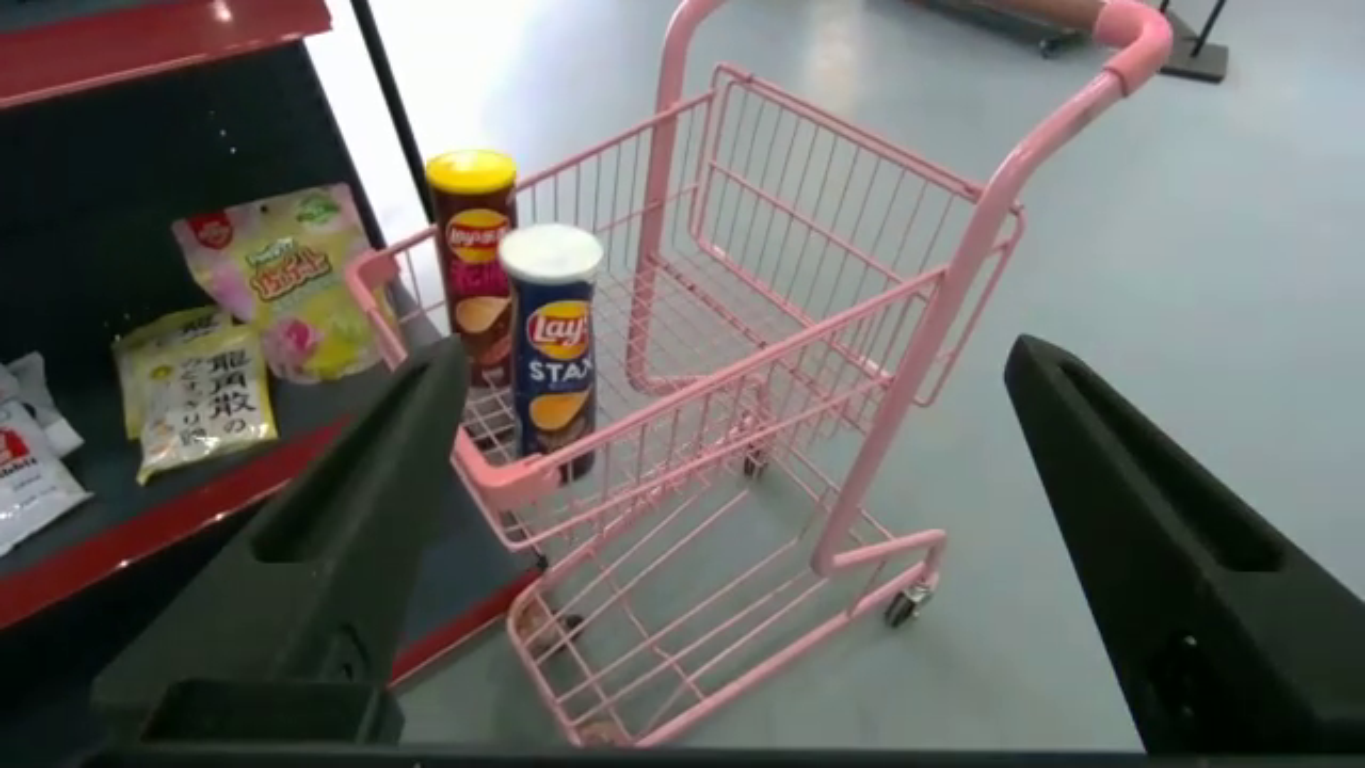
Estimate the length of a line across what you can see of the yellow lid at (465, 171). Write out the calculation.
Actual size: about 6.7 cm
Endpoints: (425, 171), (515, 171)
Size in the image = 515 - 425 = 90 px
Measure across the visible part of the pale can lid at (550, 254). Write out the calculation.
Actual size: about 6.6 cm
Endpoints: (500, 254), (604, 254)
Size in the image = 604 - 500 = 104 px
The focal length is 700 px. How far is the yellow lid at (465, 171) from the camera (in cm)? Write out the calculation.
Distance = focal length * actual size / size in the image = 700 * 6.7 / 90 = 52.1 cm
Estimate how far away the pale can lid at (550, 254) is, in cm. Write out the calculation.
Distance = focal length * actual size / size in the image = 700 * 6.6 / 104 = 44.4 cm
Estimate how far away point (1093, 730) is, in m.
1.02
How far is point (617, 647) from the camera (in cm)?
108.1
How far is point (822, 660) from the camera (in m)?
1.09
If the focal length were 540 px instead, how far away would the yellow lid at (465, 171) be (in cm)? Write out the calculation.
Distance = focal length * actual size / size in the image = 540 * 6.7 / 90 = 40.2 cm
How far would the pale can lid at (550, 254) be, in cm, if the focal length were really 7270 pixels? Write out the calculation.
Distance = focal length * actual size / size in the image = 7270 * 6.6 / 104 = 461.4 cm
